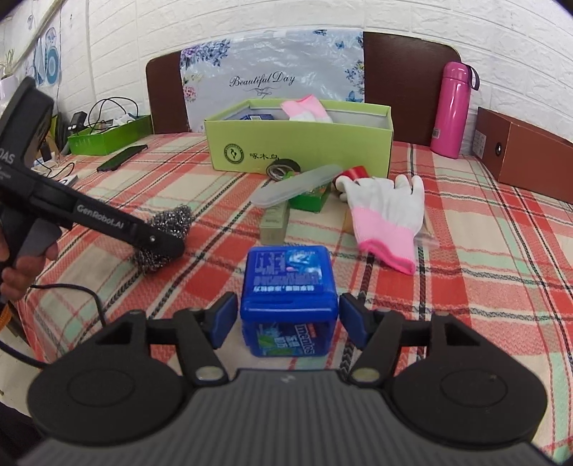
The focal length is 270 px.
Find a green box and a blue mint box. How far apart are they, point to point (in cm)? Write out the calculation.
Green box: at (361, 133), depth ≈ 31.2 cm
Blue mint box: at (289, 301), depth ≈ 12.4 cm
Difference across the image ≈ 18.2 cm
Depth difference = 31.2 - 12.4 = 18.8 cm
Distance = √(difference across the image² + depth difference²) = √(18.2² + 18.8²) = 26.2 cm
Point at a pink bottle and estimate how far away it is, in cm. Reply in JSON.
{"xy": [456, 80], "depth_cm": 36.7}
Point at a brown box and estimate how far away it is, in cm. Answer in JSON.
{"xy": [506, 151], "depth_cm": 31.3}
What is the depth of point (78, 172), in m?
0.529
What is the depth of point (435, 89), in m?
0.437
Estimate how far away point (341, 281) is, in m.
0.218
